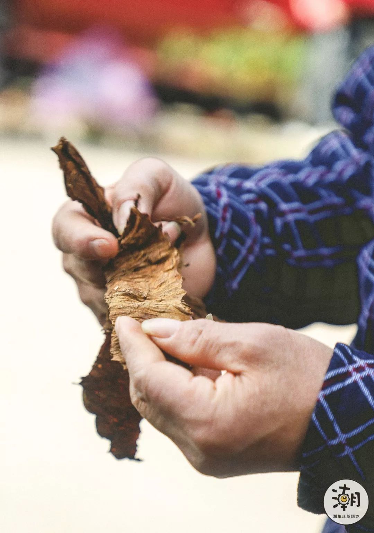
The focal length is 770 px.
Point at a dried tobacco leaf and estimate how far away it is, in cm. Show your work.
Position in the image: (129, 297)
Edges: (63, 137), (132, 457)
Size in pixels = sqrt((132 - 63)^2 + (457 - 137)^2) = 327 px
Actual size: about 19.0 cm
Distance from the camera = focal length * actual size / size in pixels = 770 * 19.0 / 327 = 44.7 cm
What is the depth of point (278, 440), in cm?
38.8
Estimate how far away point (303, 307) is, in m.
0.58
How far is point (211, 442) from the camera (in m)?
0.37
